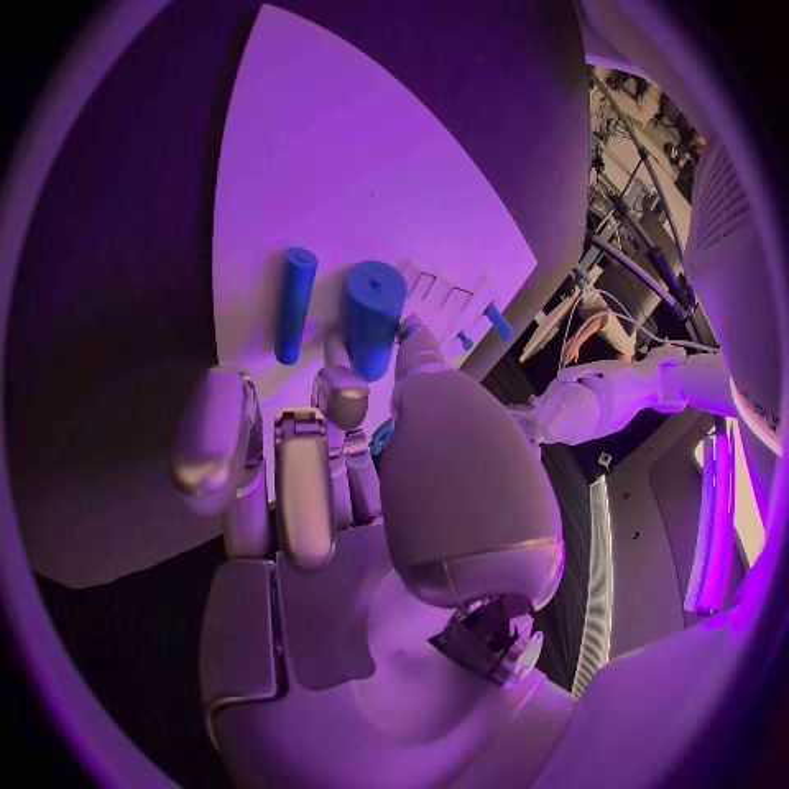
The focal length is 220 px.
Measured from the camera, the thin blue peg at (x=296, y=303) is 91mm away.
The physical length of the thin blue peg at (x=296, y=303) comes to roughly 50mm.
